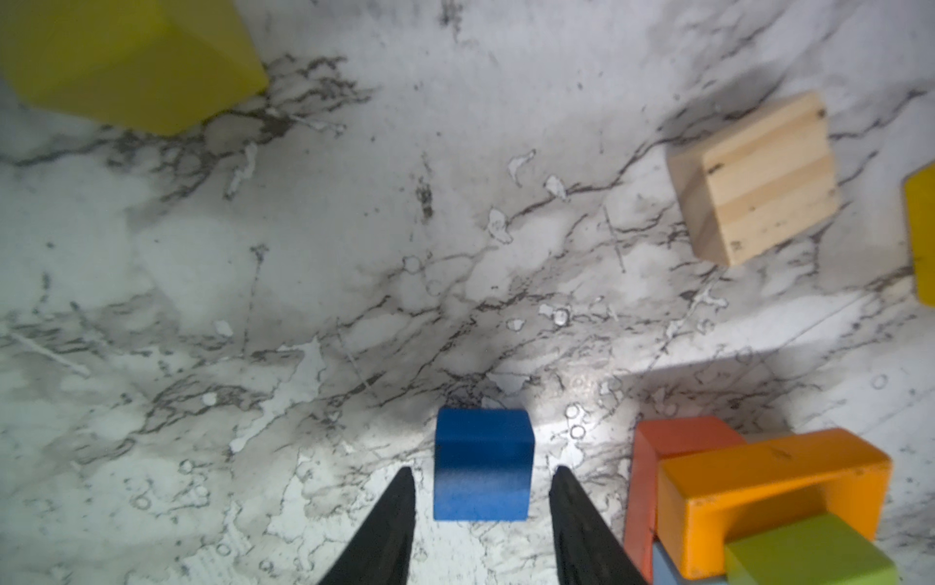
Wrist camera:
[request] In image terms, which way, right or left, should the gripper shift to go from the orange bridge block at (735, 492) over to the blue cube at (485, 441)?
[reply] Left
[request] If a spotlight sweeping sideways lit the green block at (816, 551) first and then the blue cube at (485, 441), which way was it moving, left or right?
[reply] Left
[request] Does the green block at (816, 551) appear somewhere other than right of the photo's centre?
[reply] No
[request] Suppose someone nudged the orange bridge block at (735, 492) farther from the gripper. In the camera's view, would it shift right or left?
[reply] Right
